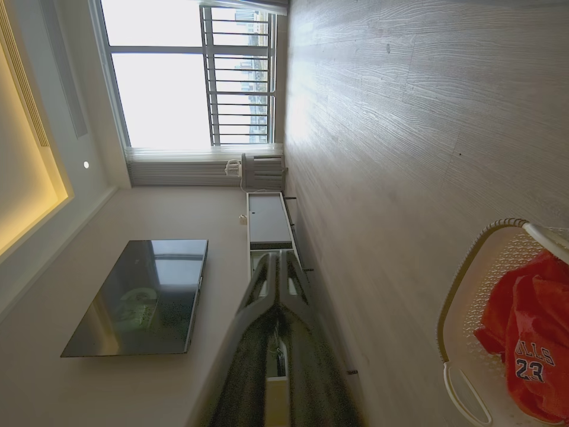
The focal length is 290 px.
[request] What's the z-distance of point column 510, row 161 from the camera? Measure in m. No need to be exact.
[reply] Somewhere near 0.6 m.
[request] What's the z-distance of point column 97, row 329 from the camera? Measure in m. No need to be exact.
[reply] Somewhere near 1.9 m.
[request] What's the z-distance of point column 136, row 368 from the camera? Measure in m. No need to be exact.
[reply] Somewhere near 1.8 m.
